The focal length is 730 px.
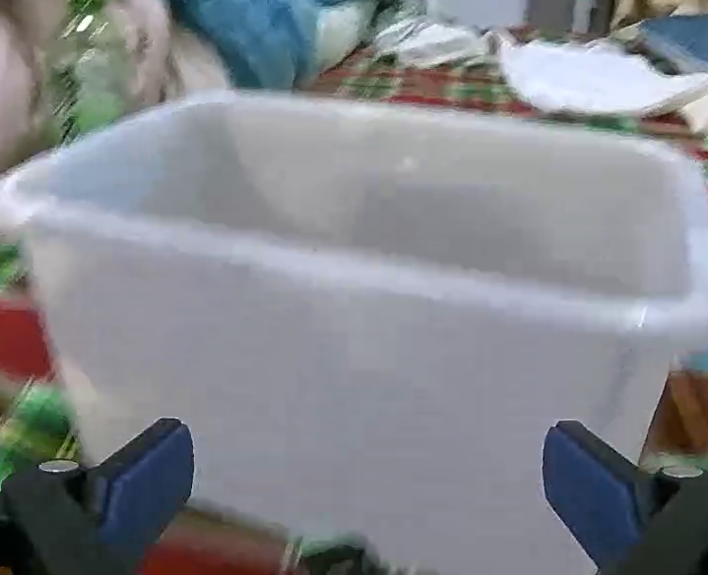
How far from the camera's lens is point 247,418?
0.261m

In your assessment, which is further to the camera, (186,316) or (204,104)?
(204,104)

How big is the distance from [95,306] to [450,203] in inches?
7.26

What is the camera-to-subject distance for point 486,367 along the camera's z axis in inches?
8.34

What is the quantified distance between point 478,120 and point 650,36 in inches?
44.01

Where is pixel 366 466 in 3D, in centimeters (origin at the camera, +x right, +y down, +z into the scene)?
(0.4, 6.2, 25.1)

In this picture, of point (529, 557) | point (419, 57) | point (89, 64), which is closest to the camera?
point (529, 557)

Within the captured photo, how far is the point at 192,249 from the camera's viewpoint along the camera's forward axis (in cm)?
22.1

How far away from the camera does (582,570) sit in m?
0.245

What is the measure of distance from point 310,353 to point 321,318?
0.052 feet

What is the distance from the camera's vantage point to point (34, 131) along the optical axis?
0.542 m

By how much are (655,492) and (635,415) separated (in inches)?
4.93

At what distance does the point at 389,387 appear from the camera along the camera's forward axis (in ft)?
0.751

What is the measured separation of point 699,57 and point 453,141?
0.932 metres

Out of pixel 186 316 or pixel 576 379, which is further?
pixel 186 316

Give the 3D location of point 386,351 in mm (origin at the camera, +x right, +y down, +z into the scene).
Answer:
(10, 19, 221)

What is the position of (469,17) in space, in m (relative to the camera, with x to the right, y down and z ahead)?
(0.350, -0.822, 2.114)

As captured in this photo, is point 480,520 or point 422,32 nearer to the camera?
point 480,520

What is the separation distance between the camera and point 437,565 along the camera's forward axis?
266 millimetres

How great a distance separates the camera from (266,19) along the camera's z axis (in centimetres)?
67.9

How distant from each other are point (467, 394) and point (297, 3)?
2.084ft

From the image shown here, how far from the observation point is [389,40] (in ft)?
3.983

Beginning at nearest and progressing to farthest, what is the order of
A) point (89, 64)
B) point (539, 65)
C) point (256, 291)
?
point (256, 291) → point (89, 64) → point (539, 65)
